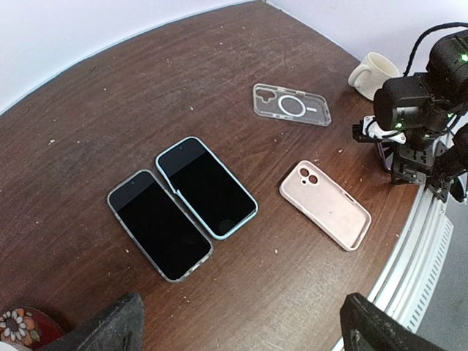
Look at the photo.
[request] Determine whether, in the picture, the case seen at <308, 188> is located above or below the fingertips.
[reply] above
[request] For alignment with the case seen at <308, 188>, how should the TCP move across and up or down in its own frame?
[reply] right by 10.0 cm and down by 7.3 cm
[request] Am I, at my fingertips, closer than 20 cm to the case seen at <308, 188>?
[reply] no
